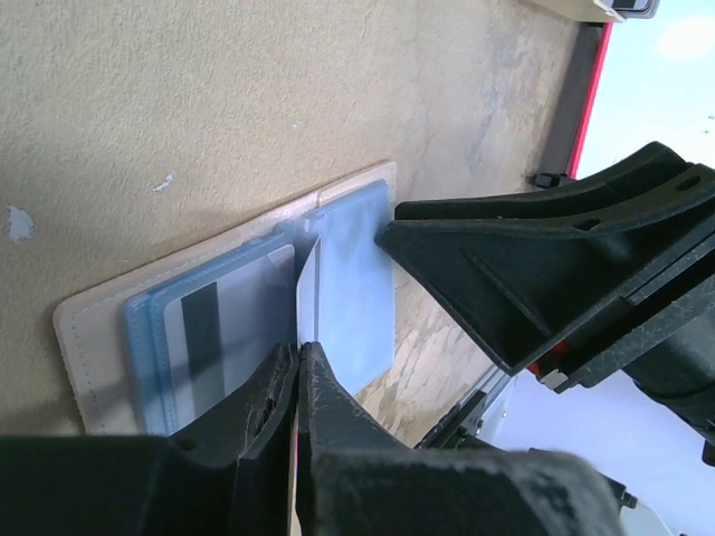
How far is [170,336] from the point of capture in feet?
0.450

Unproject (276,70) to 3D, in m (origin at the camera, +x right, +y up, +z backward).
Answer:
(-0.025, 0.060, -0.146)

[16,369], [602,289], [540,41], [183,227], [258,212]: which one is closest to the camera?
[16,369]

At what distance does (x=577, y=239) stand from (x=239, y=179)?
125 millimetres

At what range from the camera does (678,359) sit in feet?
0.629

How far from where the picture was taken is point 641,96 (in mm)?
446

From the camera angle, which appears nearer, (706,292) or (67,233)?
(67,233)

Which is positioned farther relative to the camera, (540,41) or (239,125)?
(540,41)

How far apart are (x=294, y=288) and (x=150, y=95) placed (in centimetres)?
8.8

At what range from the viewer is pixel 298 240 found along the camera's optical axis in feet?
0.578

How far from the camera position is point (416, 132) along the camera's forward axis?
0.235 meters

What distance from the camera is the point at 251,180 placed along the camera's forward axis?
5.95 inches

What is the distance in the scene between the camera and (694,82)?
1.496ft

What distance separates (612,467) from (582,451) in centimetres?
4.0

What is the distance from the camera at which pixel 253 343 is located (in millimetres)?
169

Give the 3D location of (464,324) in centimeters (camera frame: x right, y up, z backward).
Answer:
(4.5, -2.4, -20.9)

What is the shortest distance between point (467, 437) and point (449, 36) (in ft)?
1.267

